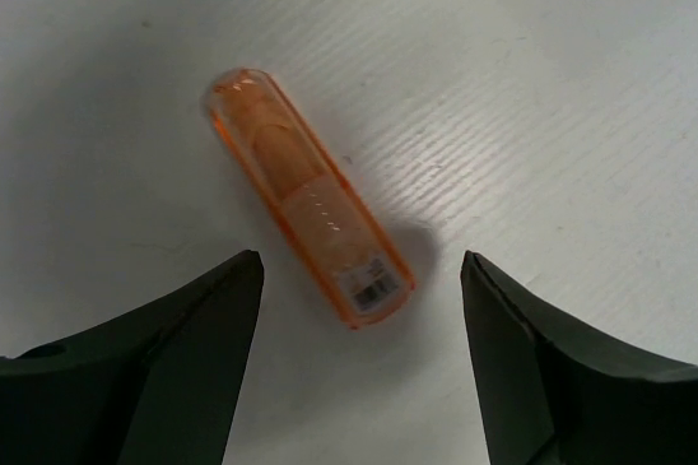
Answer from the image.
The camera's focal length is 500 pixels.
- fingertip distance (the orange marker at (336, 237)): 11 mm
